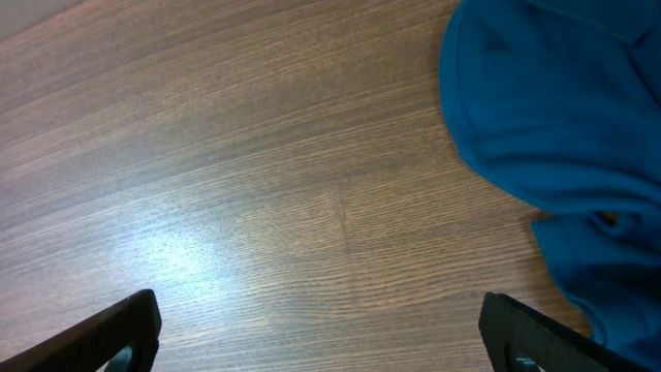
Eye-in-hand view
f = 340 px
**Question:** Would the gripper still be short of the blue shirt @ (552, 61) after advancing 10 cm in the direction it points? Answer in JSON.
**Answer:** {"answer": true}

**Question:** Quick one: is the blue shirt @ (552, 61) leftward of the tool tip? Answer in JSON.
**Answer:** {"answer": false}

